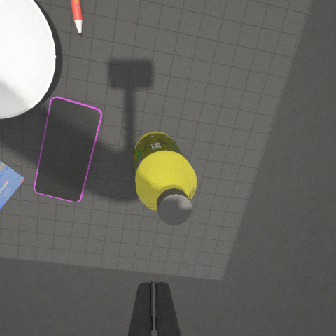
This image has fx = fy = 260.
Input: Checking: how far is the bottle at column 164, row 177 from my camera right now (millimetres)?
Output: 254 millimetres
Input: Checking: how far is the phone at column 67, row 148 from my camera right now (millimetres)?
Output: 384 millimetres
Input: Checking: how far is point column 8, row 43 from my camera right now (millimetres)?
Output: 335 millimetres
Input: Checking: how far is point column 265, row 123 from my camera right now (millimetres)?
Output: 422 millimetres
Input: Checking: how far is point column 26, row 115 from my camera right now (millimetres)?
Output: 369 millimetres
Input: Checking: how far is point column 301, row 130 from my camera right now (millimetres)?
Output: 1300 millimetres
